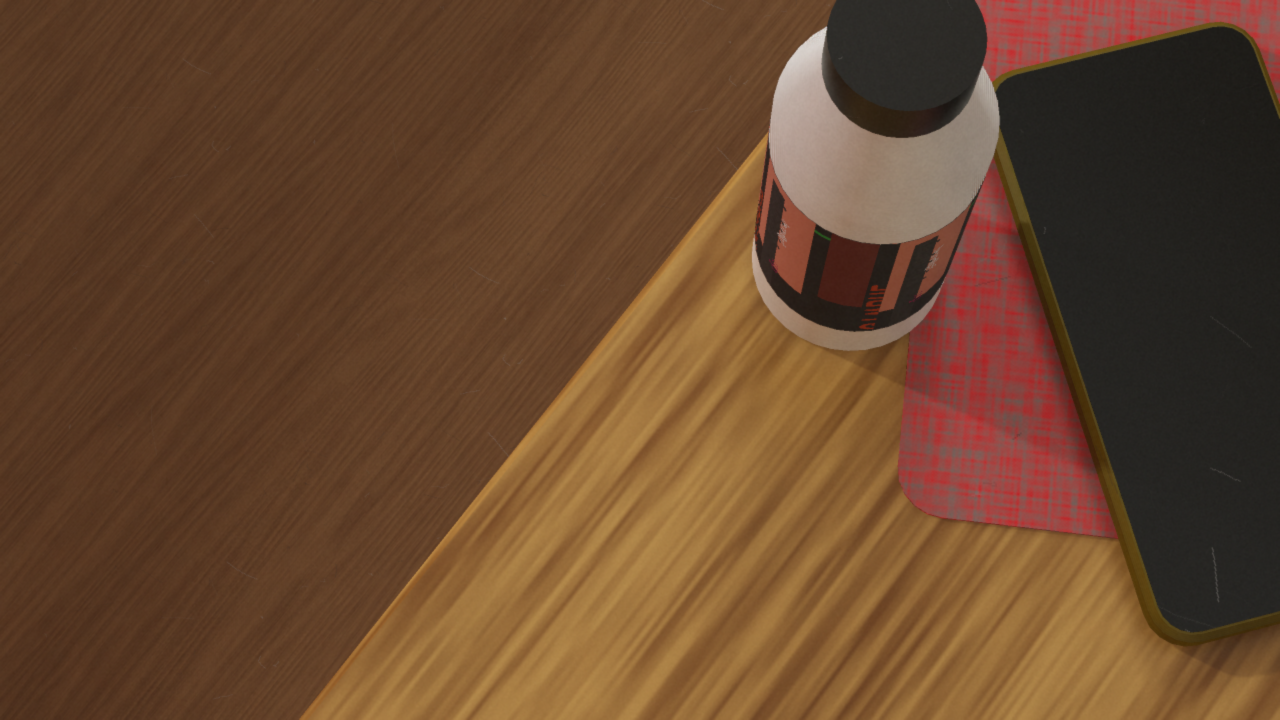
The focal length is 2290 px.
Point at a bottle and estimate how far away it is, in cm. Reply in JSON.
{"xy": [873, 168], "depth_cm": 44.5}
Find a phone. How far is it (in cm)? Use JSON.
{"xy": [1164, 303], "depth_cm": 53.3}
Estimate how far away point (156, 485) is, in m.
1.215
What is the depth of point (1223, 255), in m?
0.537
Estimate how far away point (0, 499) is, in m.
1.213
